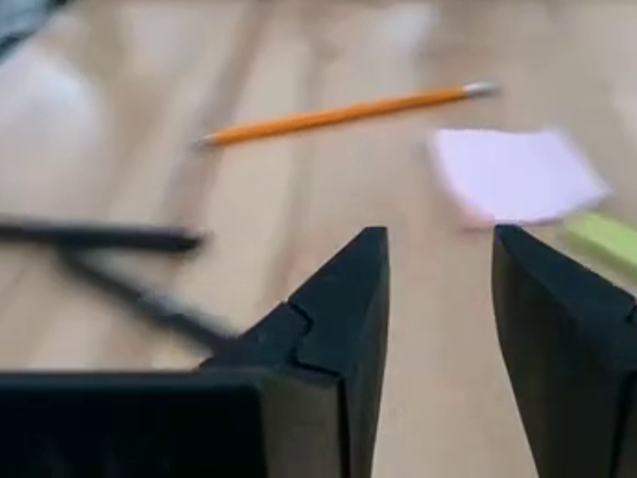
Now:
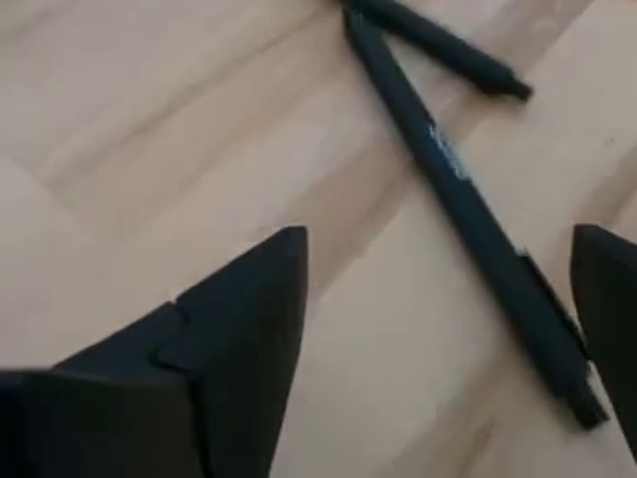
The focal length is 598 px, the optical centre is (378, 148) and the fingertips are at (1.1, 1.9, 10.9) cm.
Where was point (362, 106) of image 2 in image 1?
[99, 304]
